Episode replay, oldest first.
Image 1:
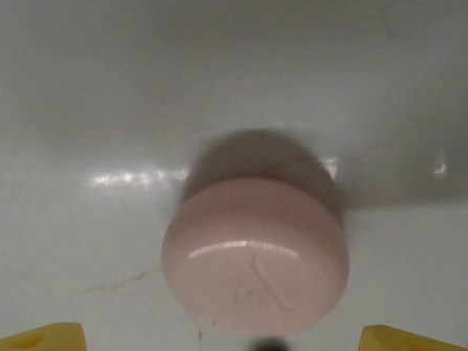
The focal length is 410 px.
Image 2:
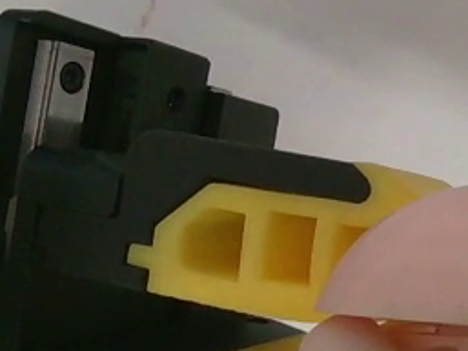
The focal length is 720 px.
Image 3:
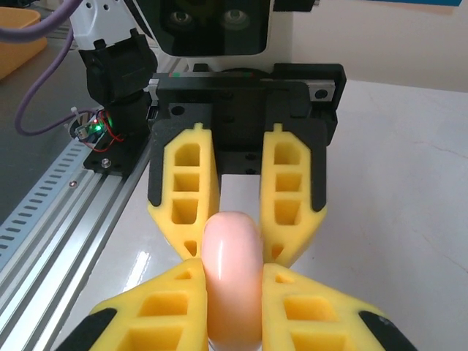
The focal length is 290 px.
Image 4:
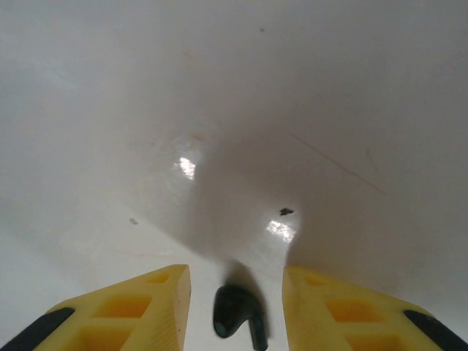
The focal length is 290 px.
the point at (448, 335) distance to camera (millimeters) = 55
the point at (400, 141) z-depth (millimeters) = 68
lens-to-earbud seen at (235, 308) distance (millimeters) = 93
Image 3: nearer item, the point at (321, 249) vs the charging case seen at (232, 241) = charging case seen at (232, 241)
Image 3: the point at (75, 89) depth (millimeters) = 552
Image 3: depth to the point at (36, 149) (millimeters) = 440
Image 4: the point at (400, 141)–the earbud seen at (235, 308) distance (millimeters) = 70
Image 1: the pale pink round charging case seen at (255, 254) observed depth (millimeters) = 98
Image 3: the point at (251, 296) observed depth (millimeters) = 82
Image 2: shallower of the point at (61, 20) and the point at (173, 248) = point at (173, 248)
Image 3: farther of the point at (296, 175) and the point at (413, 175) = point at (413, 175)
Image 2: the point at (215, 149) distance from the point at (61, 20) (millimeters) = 44
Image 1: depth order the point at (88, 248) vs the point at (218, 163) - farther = point at (88, 248)
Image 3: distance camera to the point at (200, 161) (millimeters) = 120
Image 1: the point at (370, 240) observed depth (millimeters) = 118
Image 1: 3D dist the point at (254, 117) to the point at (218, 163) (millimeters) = 17
